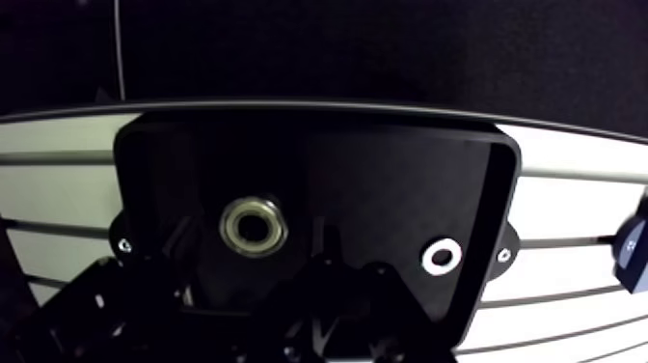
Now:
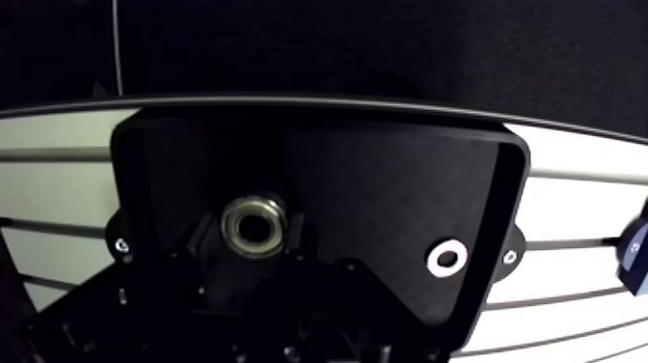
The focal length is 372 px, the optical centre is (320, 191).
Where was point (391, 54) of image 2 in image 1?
[392, 56]
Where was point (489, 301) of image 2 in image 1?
[483, 299]
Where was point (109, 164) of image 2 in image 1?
[112, 167]
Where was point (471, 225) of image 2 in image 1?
[464, 224]
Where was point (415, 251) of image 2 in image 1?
[409, 250]
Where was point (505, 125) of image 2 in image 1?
[496, 125]
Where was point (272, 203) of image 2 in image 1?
[270, 203]
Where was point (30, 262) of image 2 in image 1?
[35, 262]
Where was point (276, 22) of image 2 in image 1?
[277, 25]
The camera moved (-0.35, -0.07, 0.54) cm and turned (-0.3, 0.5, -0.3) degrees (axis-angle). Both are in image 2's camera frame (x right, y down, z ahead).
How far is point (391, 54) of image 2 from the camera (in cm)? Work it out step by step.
Match in image 1: (392, 56)
Lens distortion: too large to triangulate
Depth ≈ 106.9 cm
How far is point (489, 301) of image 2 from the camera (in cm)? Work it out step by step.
Match in image 1: (483, 299)
Lens distortion: too large to triangulate
Depth ≈ 22.1 cm
